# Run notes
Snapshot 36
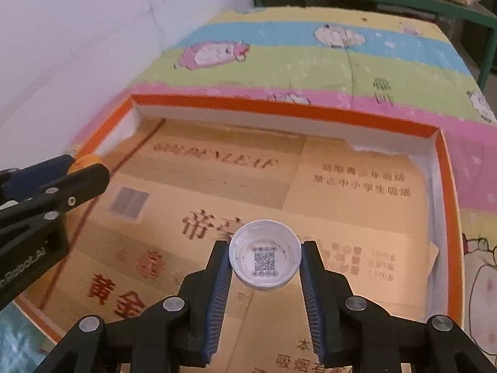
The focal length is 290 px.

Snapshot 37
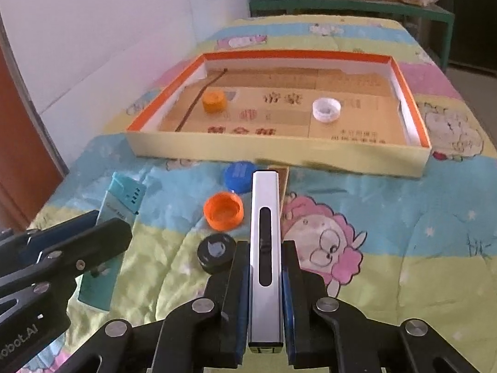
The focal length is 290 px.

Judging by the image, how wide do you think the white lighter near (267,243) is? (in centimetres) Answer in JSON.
{"answer_cm": 1.2}

